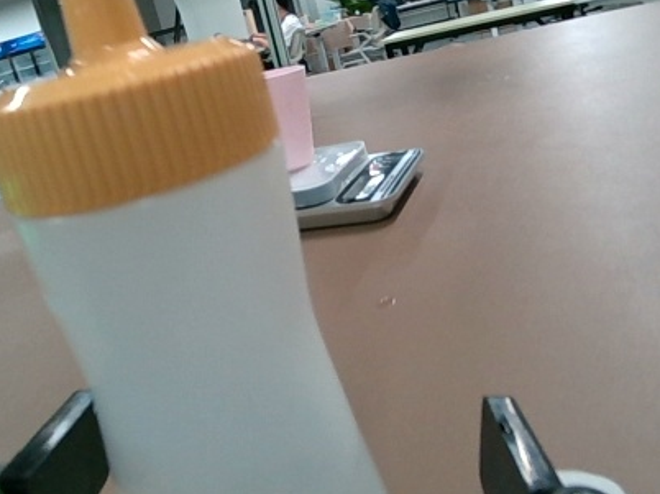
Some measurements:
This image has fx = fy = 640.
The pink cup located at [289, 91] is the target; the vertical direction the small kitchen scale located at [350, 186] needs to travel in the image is up.
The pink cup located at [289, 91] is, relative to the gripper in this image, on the left.
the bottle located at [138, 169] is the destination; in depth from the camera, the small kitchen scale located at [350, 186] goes closer
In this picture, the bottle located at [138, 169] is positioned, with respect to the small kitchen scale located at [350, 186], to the left.
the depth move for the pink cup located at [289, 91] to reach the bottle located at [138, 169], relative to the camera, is closer
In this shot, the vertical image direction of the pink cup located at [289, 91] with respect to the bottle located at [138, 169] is up.
